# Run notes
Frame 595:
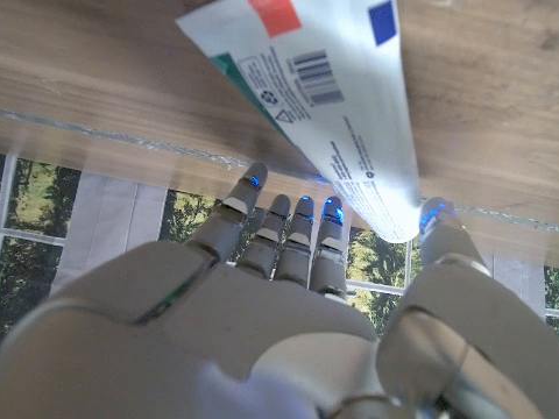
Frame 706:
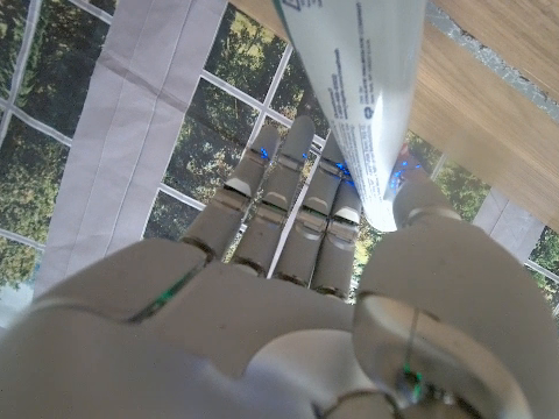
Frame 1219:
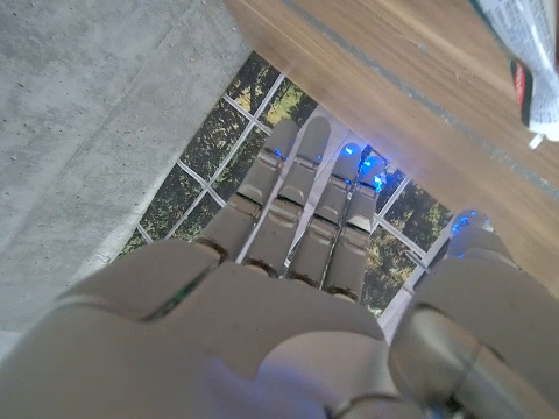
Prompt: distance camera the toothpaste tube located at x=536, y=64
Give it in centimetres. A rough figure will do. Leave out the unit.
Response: 13

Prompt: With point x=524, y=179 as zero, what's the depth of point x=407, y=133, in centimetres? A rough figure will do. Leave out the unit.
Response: 13

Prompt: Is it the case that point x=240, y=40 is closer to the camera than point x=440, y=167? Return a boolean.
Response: False

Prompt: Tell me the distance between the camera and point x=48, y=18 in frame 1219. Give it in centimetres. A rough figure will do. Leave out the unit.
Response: 43

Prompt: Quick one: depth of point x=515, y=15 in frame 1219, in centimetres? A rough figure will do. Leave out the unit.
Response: 12

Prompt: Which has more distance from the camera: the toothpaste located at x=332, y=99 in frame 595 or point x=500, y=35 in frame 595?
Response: toothpaste located at x=332, y=99 in frame 595

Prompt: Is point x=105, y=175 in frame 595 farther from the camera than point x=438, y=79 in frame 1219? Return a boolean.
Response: True

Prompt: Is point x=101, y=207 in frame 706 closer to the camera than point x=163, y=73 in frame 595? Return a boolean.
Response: False

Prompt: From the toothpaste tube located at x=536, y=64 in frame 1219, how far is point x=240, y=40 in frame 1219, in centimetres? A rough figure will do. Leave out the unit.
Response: 64

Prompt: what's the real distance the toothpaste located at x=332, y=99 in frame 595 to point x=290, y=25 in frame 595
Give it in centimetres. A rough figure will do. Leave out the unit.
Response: 2

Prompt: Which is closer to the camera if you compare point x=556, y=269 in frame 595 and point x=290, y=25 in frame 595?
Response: point x=290, y=25 in frame 595

